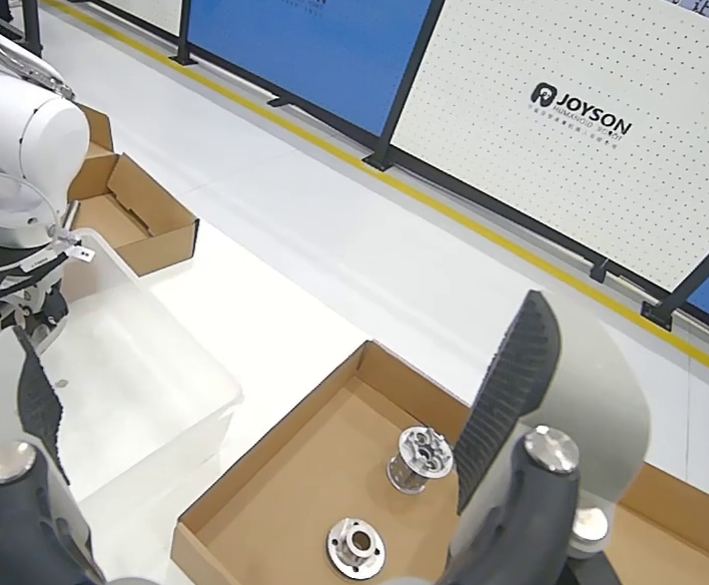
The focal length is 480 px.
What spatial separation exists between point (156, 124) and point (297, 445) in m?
1.960

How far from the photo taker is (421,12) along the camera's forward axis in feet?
6.392

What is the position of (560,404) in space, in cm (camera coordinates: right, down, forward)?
(3.5, 2.0, 8.8)

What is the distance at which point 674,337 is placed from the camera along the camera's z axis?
196.3 cm

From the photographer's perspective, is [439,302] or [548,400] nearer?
[548,400]

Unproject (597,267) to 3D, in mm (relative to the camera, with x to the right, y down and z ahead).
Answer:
(947, -76, 2031)

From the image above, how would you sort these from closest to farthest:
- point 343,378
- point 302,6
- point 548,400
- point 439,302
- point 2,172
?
point 548,400, point 2,172, point 343,378, point 439,302, point 302,6

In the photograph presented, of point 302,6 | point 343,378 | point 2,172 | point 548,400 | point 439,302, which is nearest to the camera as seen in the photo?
point 548,400

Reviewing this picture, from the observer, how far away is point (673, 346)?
1916mm

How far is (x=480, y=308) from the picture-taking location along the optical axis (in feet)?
5.748

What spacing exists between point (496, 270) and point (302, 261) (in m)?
0.772

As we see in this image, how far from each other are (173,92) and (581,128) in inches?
72.52

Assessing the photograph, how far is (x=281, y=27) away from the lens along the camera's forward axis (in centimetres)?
226.0

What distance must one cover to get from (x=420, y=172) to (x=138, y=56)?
1693 millimetres

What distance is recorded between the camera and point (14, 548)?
0.211ft

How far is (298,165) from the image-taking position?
2123 mm

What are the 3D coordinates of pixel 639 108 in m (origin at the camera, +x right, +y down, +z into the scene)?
(0.967, -0.611, 1.725)

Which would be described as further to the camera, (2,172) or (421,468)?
(421,468)

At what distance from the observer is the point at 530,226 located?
208.7 centimetres

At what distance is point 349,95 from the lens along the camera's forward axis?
7.347ft

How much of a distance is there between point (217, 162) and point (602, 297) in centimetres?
163.4

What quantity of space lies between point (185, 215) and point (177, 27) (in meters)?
2.433

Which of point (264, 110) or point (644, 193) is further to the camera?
point (264, 110)
